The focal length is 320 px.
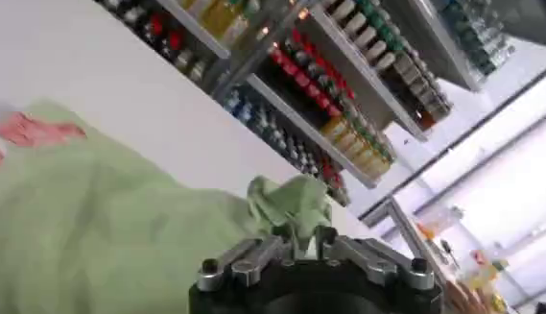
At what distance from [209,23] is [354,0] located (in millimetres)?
573

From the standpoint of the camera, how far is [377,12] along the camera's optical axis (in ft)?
4.15

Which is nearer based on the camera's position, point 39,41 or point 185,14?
point 39,41

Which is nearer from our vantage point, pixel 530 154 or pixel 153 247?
pixel 153 247

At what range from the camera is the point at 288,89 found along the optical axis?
1358 mm

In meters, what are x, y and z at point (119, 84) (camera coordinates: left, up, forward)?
(0.179, 0.084, 0.375)

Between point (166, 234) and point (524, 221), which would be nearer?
point (166, 234)

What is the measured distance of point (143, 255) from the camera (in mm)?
237

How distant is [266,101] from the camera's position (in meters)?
1.57

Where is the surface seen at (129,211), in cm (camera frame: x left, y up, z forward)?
(11.4, -4.3, 25.5)

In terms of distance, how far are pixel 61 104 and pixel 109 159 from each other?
0.223 feet

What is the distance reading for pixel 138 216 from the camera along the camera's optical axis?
0.26m

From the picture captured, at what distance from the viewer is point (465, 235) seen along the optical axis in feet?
9.66

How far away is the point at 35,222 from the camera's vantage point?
0.20 m

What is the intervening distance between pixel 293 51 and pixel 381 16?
0.40 m

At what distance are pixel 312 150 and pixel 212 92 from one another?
689 millimetres

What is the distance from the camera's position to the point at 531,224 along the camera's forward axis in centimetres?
295.9

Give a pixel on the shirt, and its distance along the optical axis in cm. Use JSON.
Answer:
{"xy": [94, 223], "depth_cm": 23.0}
